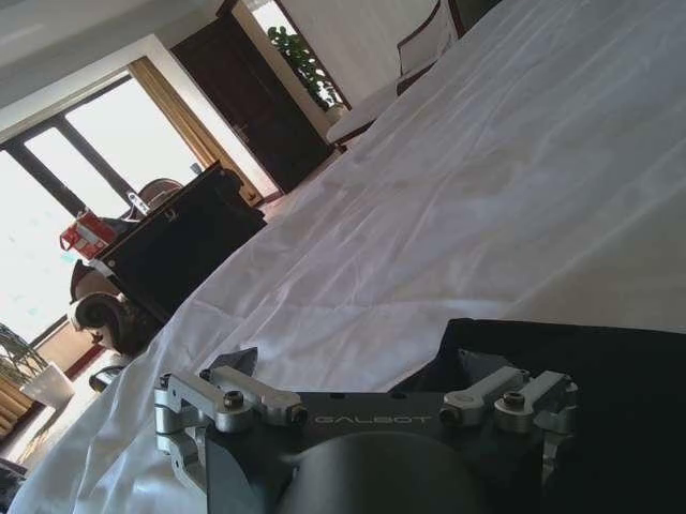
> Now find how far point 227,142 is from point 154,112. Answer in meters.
1.07m.
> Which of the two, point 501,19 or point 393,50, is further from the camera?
Point 393,50.
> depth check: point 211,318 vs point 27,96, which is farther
Point 27,96.
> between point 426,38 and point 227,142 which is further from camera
Point 227,142.
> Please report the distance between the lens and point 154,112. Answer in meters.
5.20m.
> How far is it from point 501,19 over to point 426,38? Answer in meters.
2.61m.
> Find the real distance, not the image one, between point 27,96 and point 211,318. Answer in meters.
4.37m.
